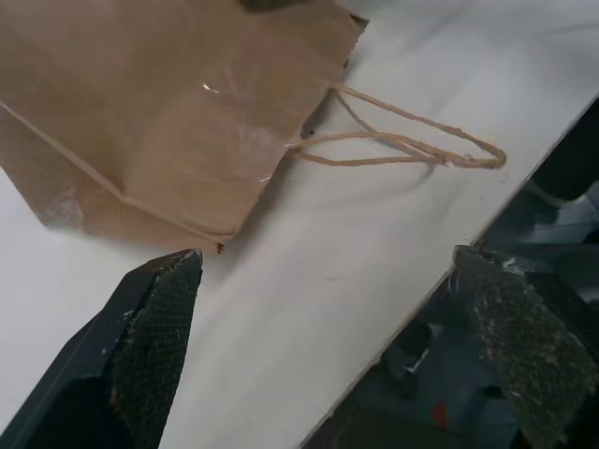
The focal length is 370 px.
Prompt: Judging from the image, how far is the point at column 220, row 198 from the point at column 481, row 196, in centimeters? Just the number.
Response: 17.1

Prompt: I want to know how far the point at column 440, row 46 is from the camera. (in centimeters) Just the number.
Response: 32.1

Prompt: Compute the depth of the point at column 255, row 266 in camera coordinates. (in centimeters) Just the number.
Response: 21.7

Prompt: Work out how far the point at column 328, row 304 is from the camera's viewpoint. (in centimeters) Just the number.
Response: 20.9

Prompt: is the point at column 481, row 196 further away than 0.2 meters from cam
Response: yes

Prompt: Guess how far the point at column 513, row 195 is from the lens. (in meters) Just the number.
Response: 0.246

